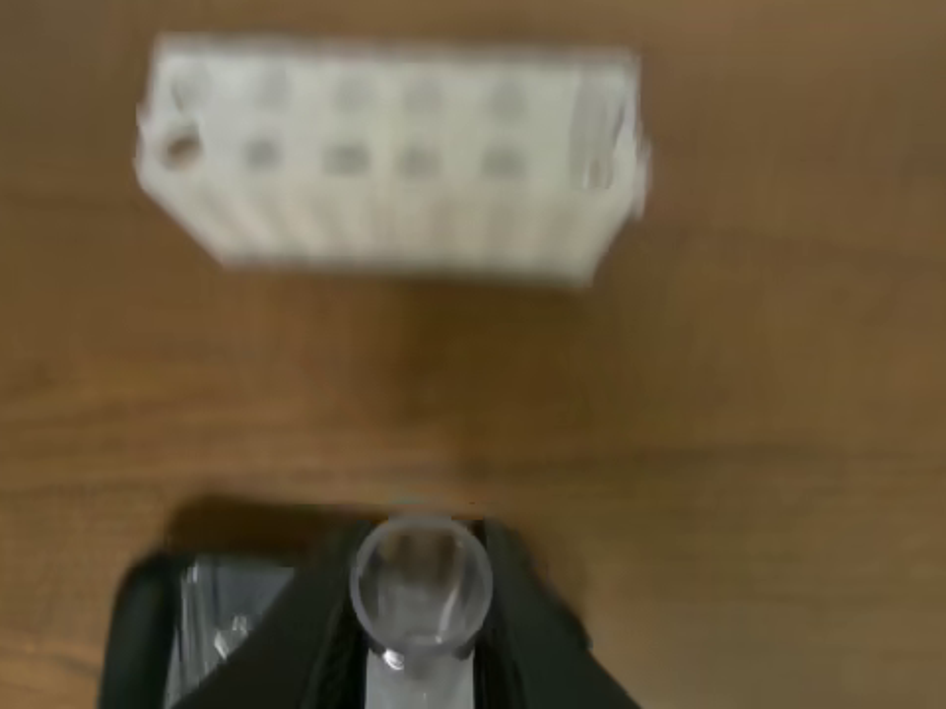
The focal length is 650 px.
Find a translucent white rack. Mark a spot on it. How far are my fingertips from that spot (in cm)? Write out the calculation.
Where the fingertips would meet: pixel (423, 552), depth ≈ 9.8 cm
Translucent white rack: pixel (337, 156), depth ≈ 22.8 cm
Forward = object depth - fingertip depth = 22.8 - 9.8 = 13.0 cm
Right of the fingertips ≈ -3.0 cm
Down from the fingertips ≈ -10.2 cm
Total distance = sqrt(forward^2 + right^2 + down^2) = sqrt(13.0^2 + (-3.0)^2 + (-10.2)^2) = 16.8 cm
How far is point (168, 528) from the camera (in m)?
0.291
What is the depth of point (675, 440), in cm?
28.5
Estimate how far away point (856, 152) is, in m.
0.306
